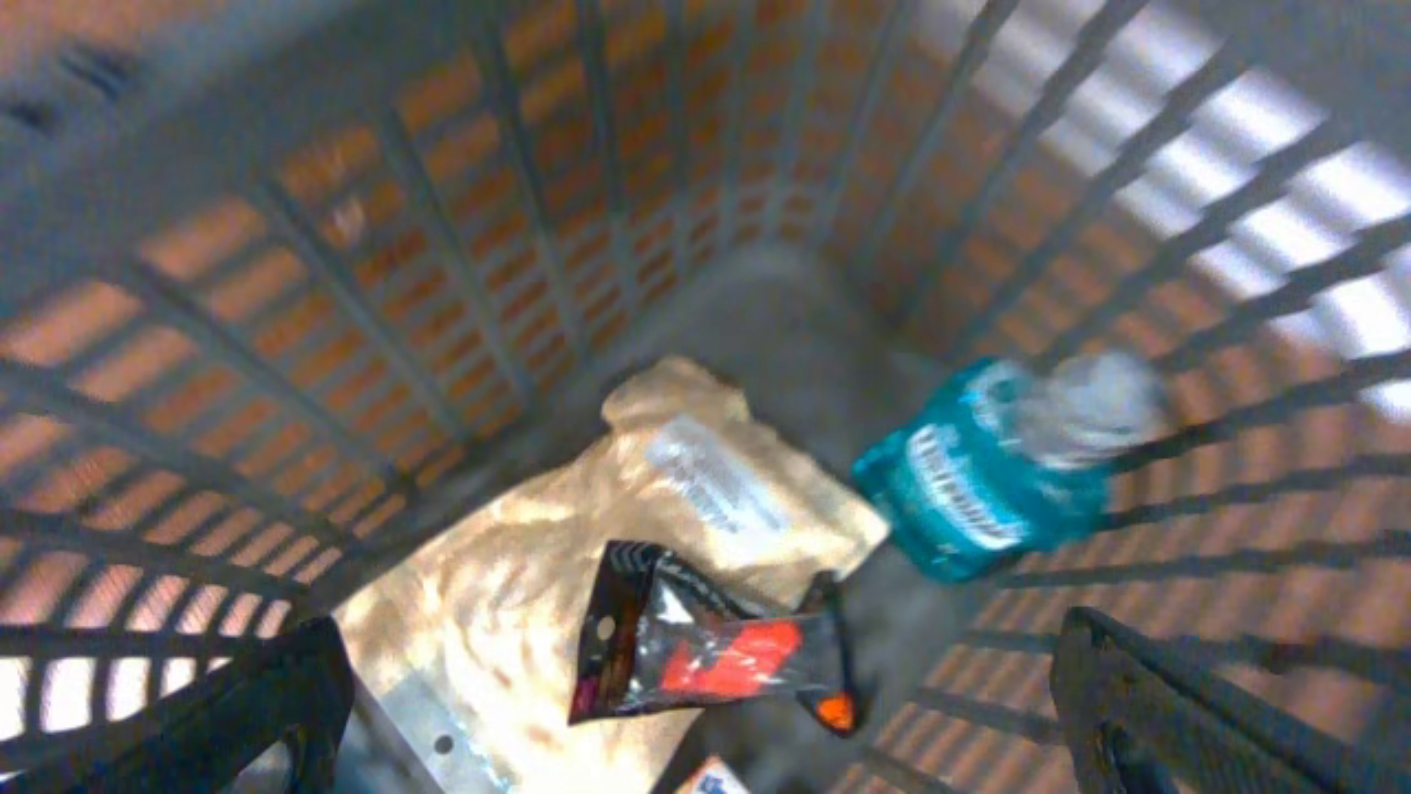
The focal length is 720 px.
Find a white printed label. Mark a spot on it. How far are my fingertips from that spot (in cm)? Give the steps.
Where the fingertips would meet: pixel (699, 652), depth ≈ 9.5 cm
White printed label: pixel (713, 477), depth ≈ 36.8 cm
Ahead = object depth − fingertip depth = 36.8 − 9.5 = 27.3 cm
Right of the fingertips ≈ 0.4 cm
Down from the fingertips ≈ 0.7 cm
Straight-line distance = √(ahead² + right² + down²) = √(27.3² + 0.4² + 0.7²) = 27.3 cm
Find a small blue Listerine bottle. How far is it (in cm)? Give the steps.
Location: (982, 481)
Edge pixels: (954, 375), (1090, 531)
Span in the image = √((1090 − 954)² + (531 − 375)²) = 207 px
True span ≈ 7.8 cm
Distance from the camera = focal length × true span / span in the image = 720 × 7.8 / 207 = 27.1 cm
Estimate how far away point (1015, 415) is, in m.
0.268
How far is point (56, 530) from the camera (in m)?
0.206
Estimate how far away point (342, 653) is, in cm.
9.3
